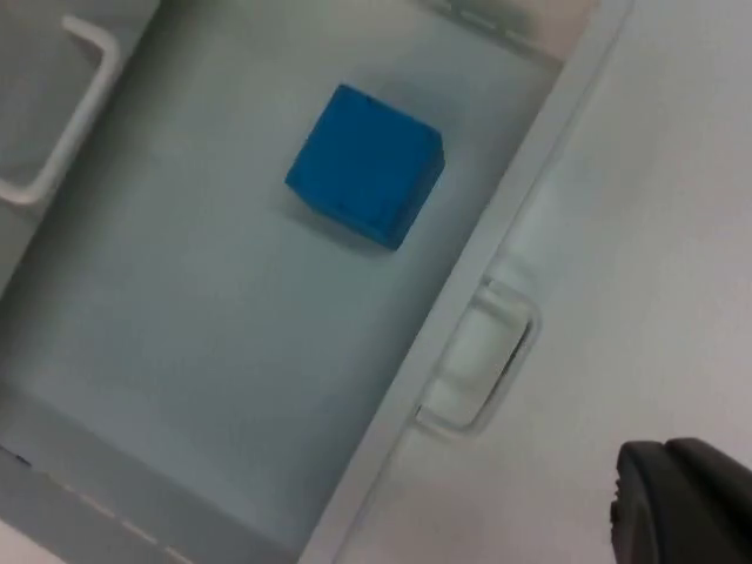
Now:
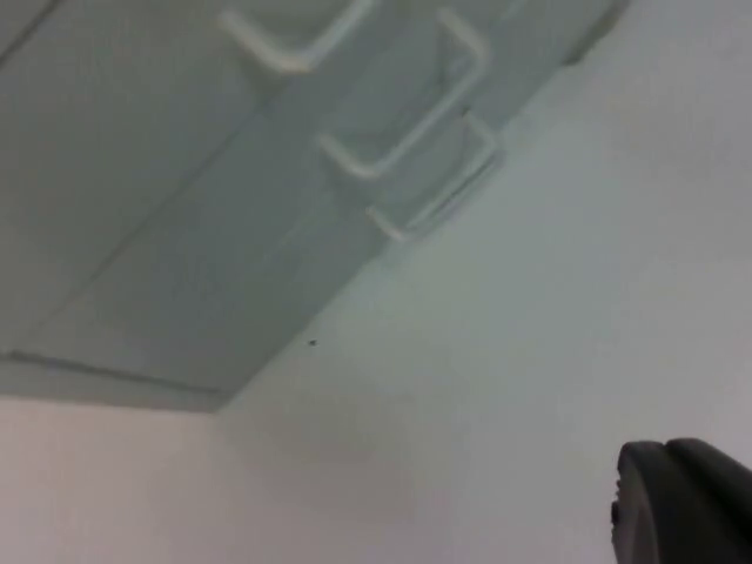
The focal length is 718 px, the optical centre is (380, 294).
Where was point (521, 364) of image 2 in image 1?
[311, 338]
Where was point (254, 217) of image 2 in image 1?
out of view
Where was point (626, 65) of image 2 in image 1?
[315, 25]
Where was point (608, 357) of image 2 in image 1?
[386, 300]
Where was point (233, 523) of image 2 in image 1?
out of view
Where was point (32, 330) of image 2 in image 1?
out of view
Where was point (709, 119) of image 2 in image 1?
[402, 47]
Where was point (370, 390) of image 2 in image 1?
[182, 418]
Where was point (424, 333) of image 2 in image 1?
[215, 342]
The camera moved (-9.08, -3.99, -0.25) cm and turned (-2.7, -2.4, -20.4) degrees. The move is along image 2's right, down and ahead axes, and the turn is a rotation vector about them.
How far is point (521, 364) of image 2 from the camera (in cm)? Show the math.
In image 1: (311, 338)
Lens distortion: small
Without the rotation = (311, 338) rotated by (2.7, 2.4, 20.4) degrees = (336, 283)
Disparity in x = 336 - 521 = -185 px
Pixels from centre = 336 - 380 = -44 px
Depth = (focal length · move right - pixels from centre · move ahead) / disparity = (718 · (-9.08) - (-44) · (-0.25)) / (-185) = (-6519.44 - 11) / (-185) = -6530.44 / (-185) = 35.3 cm
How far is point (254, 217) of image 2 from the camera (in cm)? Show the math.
In image 1: out of view, so can't triangulate
Depth by eye ≈ 26.3 cm
